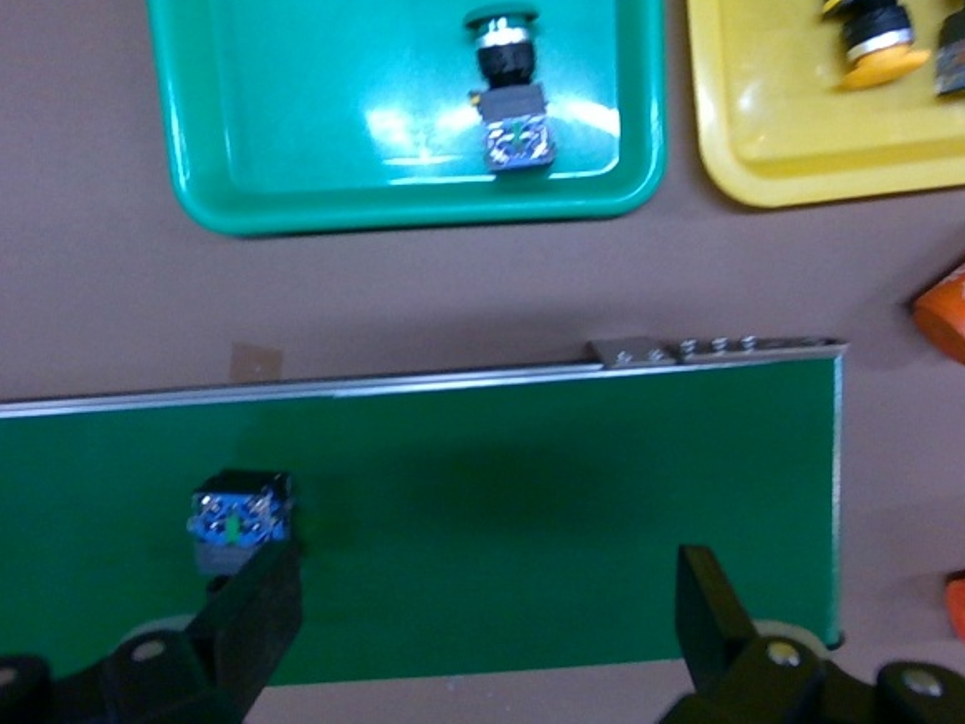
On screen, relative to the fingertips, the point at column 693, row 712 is lower.
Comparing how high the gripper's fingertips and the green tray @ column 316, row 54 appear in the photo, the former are lower.
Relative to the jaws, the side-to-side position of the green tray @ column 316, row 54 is 10.4 cm left.
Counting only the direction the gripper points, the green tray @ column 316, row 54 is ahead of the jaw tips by 19.9 cm.
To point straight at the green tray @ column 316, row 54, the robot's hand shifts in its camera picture up.
